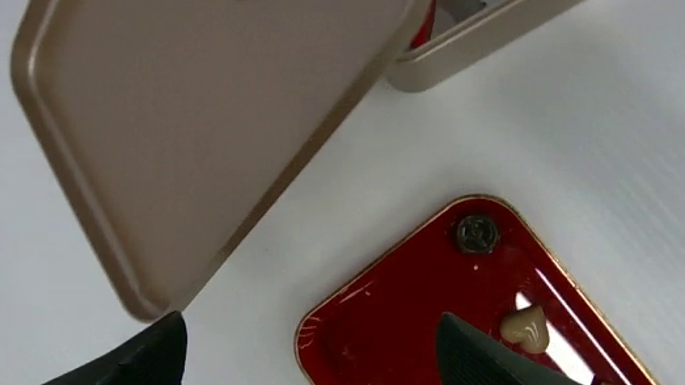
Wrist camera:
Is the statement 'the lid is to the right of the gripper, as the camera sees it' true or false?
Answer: false
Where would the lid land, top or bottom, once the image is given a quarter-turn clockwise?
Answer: top
